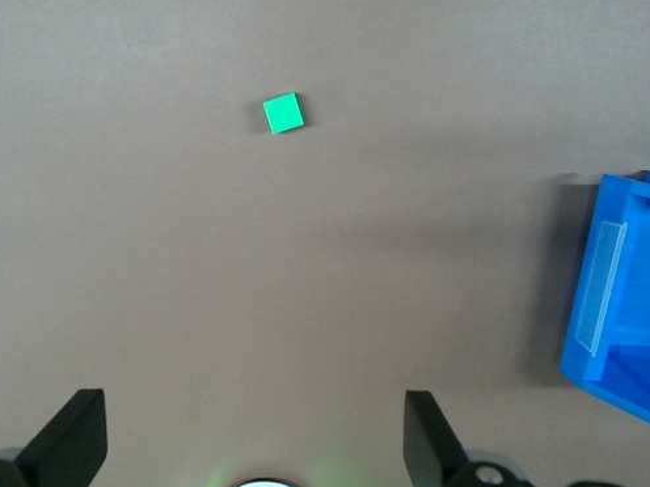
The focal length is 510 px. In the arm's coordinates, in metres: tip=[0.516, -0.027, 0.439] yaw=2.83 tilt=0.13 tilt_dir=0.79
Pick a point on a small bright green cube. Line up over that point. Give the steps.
Small bright green cube: at (282, 111)
Going straight down, the gripper lands at: (300, 208)
Offset right in the image ≈ -0.016 m
Offset up in the image ≈ 0.109 m
Image right, in the arm's axes = (cos(yaw), sin(yaw)) = (cos(2.83), sin(2.83)) = (-0.952, 0.307)
Image up, in the arm's axes = (-sin(yaw), cos(yaw)) = (-0.307, -0.952)
Move = offset right · image right + offset up · image up = -0.016 · (-0.952, 0.307) + 0.109 · (-0.307, -0.952) = (-0.018, -0.109) m
Target = tip + move = (0.516, -0.027) + (-0.018, -0.109) = (0.498, -0.136) m
Distance to move = √((-0.018)² + (-0.109)²) = 0.110 m
Lined up already (within 0.02 m)? 0.110 ≥ 0.02, so no
